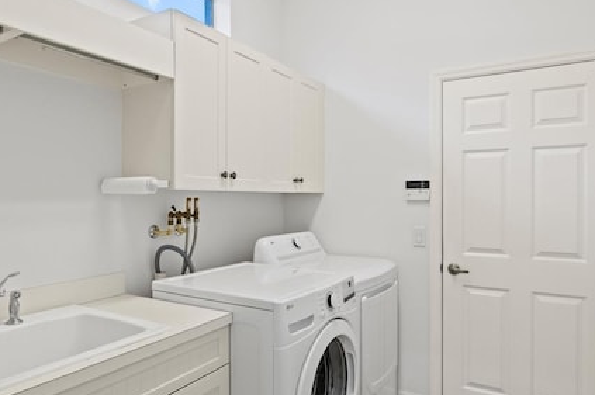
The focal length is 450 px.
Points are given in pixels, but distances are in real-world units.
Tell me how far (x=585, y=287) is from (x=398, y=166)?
1.18 metres

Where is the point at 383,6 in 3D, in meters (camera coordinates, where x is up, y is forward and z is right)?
(1.23, 2.92, 0.55)

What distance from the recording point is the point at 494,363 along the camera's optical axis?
2.55 meters

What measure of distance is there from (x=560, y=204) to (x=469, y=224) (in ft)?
1.52

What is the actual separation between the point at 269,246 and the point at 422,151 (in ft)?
3.63

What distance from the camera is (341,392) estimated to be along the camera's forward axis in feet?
6.86

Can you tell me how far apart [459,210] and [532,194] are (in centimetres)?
38

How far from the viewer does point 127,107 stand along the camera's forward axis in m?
2.01

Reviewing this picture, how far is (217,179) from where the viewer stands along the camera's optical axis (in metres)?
2.12

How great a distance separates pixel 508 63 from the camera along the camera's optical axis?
2.51 metres

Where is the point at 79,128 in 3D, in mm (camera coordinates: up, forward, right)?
(290, 1845, -922)

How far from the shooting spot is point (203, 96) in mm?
2029

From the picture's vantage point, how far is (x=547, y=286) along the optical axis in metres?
2.42

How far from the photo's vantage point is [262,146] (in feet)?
8.08

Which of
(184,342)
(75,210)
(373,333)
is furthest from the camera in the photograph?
(373,333)

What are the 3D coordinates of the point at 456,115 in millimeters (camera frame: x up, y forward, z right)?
(476, 2658, 926)

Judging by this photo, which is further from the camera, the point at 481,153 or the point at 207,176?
the point at 481,153

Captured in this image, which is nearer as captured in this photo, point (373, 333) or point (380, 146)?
point (373, 333)

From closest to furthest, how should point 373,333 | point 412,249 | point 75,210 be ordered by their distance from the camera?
point 75,210 < point 373,333 < point 412,249

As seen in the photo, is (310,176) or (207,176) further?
(310,176)

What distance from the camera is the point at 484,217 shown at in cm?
258

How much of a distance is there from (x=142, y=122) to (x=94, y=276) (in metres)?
0.70

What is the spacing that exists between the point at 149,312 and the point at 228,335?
316 millimetres
